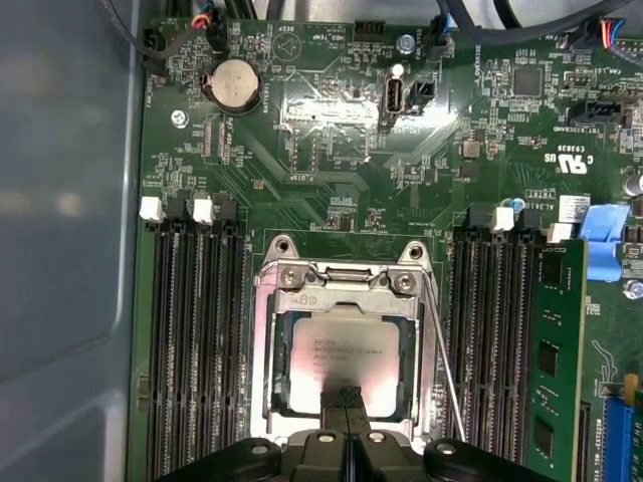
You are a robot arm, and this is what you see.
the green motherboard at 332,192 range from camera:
0.17 metres
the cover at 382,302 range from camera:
0.16 metres
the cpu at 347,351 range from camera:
0.16 metres
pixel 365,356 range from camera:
0.16 metres
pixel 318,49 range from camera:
0.17 metres
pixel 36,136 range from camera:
0.11 metres
